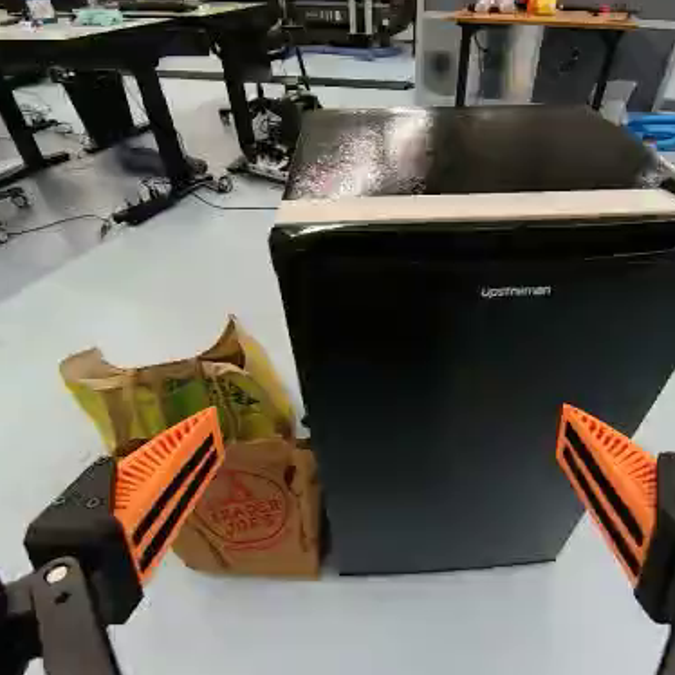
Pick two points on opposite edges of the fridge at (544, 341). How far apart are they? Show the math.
Actual size ≈ 81.9 cm
Edge pixels: (535, 105), (554, 558)
Size in pixels = sqrt((554 - 535)^2 + (558 - 105)^2) = 453 px
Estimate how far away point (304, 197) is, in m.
0.430
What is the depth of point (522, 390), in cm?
51.5
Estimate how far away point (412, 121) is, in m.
0.608
